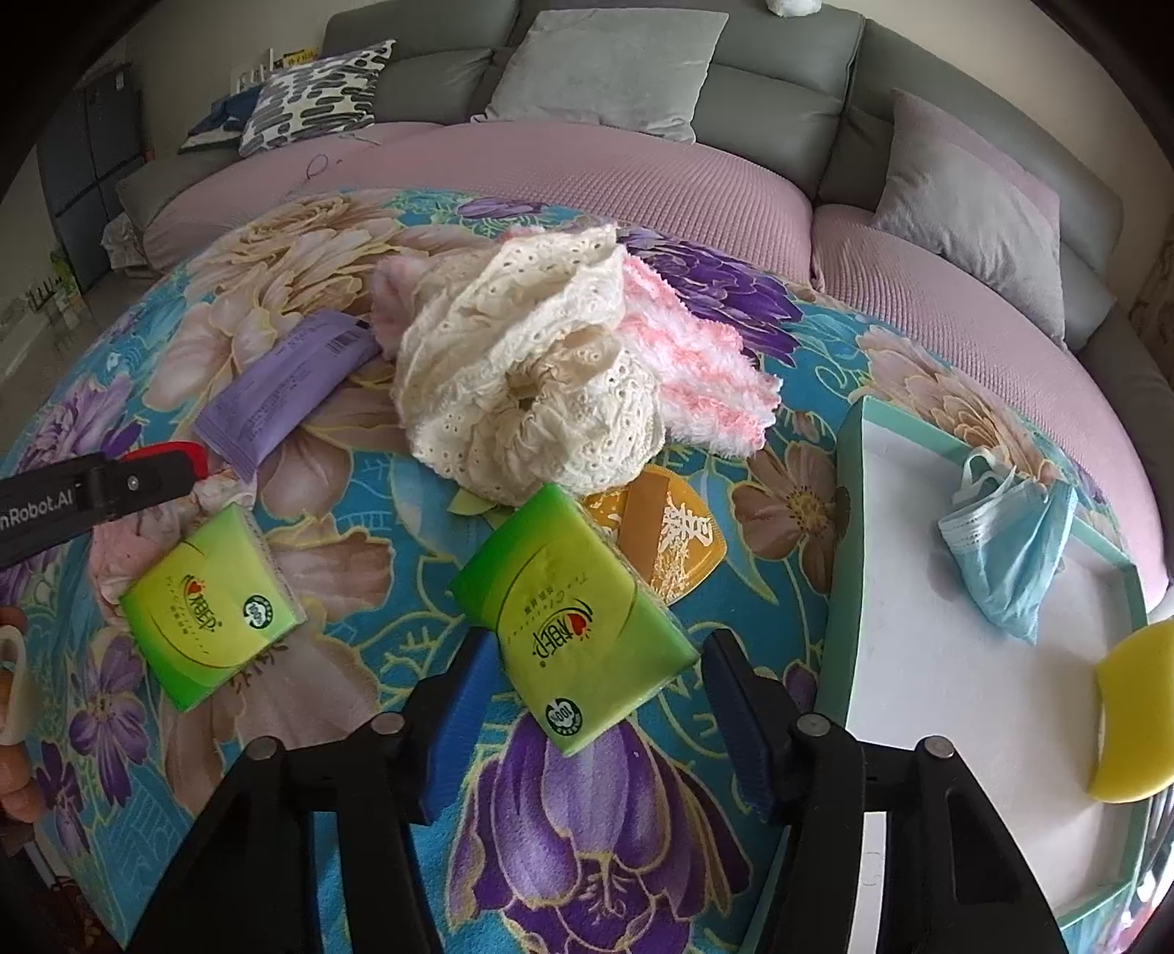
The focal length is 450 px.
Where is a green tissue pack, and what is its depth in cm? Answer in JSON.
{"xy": [593, 643], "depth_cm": 11.2}
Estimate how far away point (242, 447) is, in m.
0.149
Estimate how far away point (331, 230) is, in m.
0.275
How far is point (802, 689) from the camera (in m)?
0.137
